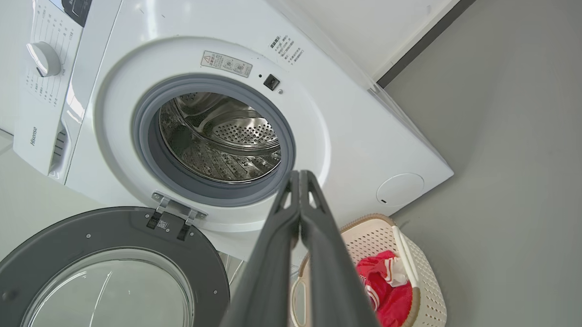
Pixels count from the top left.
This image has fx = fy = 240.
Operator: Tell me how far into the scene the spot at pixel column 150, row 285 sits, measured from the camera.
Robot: 0.518 m or so.
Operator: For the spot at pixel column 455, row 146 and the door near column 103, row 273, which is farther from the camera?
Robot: Farther: the spot at pixel column 455, row 146
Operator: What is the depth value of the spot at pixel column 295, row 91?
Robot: That's 0.440 m.
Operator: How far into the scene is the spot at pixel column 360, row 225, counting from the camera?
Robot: Estimated at 0.560 m.
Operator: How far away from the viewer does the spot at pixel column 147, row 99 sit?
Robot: Looks like 0.452 m.
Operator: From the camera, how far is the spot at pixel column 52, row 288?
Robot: 0.438 m.
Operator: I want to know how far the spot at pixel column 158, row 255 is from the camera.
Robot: Around 0.544 m.
